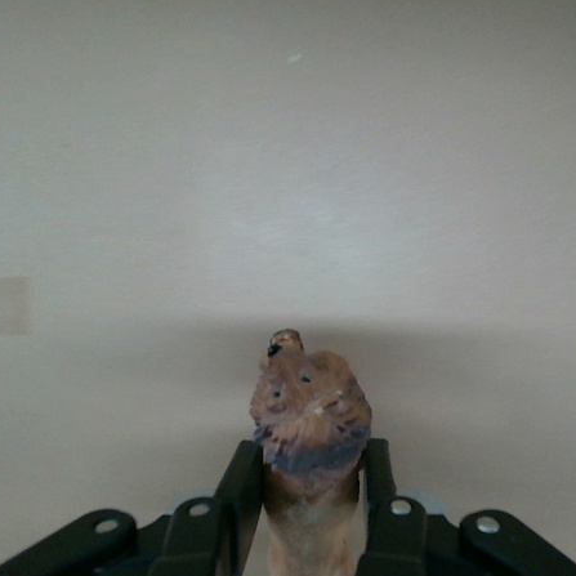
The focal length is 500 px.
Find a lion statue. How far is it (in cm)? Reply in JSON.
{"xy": [309, 437], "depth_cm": 12.6}
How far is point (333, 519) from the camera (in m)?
0.146
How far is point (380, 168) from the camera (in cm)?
25.4
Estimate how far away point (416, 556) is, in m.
0.096
